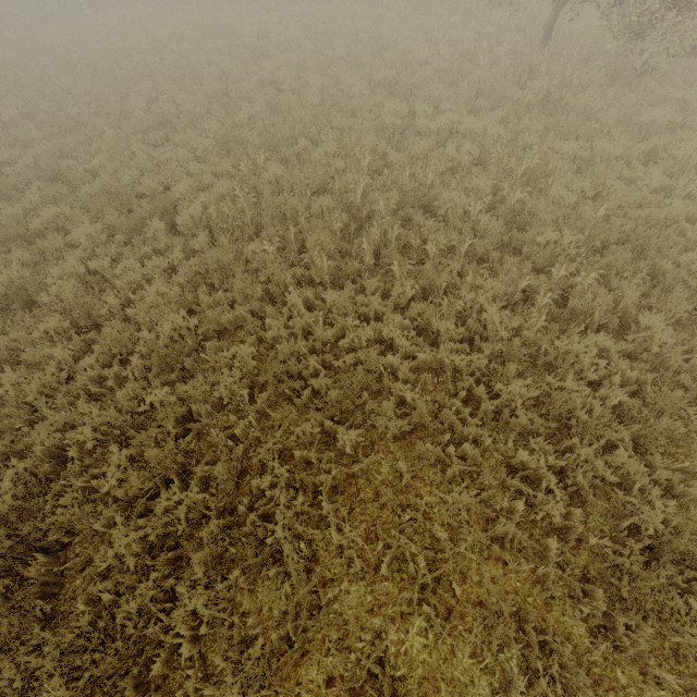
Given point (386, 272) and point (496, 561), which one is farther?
point (386, 272)

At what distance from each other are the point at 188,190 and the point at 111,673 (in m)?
8.46

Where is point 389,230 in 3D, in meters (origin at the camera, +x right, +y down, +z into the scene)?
(0.73, -2.11, 6.21)

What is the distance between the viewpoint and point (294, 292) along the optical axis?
5.80m

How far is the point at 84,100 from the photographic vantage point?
12.7 meters

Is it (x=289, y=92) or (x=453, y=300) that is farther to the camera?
(x=289, y=92)

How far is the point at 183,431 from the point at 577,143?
9.65 m

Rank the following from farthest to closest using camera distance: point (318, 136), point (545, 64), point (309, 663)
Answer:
1. point (545, 64)
2. point (318, 136)
3. point (309, 663)

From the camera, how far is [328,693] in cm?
330

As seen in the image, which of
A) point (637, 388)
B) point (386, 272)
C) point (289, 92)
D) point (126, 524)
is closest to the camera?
point (126, 524)

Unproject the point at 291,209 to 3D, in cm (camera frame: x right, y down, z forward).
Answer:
(-117, -284, 712)

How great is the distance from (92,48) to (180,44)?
4821 millimetres

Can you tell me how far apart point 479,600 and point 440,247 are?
192 inches

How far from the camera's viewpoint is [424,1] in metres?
15.6

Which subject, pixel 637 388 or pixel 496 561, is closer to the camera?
pixel 496 561

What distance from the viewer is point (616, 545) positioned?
134 inches

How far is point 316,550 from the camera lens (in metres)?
3.99

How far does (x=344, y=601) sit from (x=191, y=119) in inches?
495

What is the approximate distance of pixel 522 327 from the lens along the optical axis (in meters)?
5.15

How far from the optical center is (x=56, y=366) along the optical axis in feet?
19.2

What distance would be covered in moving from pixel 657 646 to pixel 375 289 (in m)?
5.36

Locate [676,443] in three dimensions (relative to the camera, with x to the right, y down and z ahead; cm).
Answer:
(359, 104, 381)

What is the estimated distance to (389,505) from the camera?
3.98 meters
